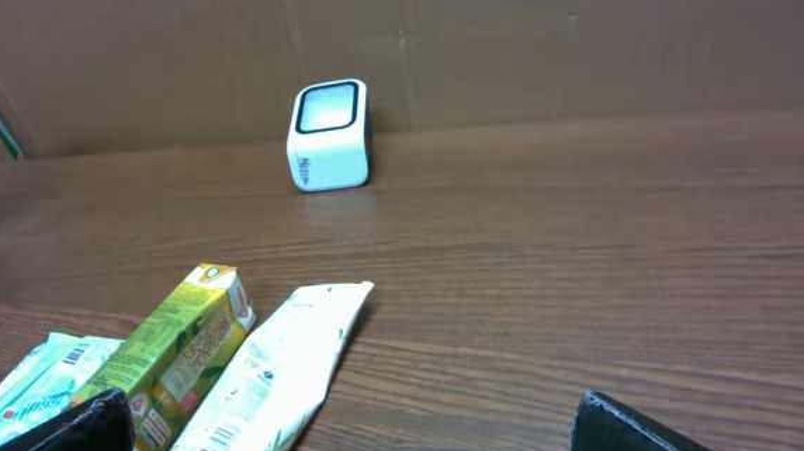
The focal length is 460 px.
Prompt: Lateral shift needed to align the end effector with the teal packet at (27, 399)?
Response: left by 9.0 in

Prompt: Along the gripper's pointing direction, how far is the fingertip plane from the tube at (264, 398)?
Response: about 5.4 in

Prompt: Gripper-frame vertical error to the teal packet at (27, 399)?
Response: down by 6.2 in

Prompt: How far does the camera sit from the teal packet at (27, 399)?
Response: about 12.5 in

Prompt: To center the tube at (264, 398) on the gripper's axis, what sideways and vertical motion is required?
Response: left by 2.0 in / down by 4.9 in

